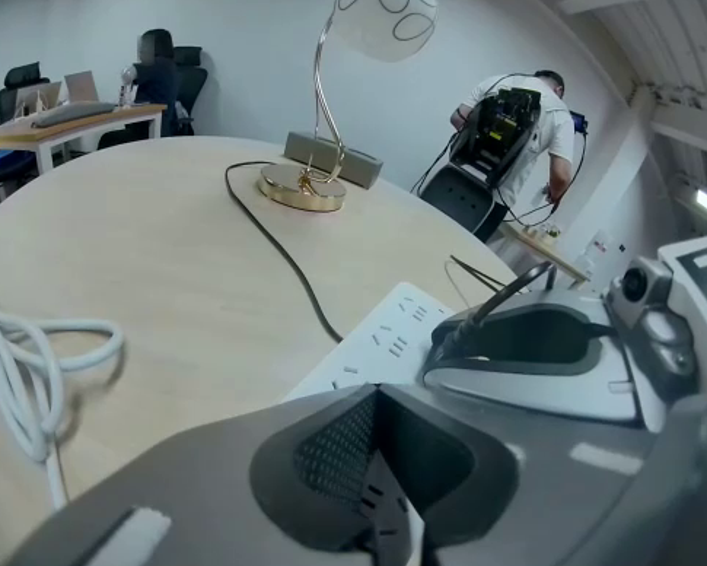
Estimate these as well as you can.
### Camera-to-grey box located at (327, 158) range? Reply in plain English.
Roughly 19.4 in.

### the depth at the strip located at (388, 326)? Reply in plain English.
5.7 in or so.

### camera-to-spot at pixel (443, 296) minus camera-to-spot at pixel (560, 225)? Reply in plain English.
Depth difference is -59.5 in.

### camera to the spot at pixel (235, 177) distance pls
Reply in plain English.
About 13.1 in.

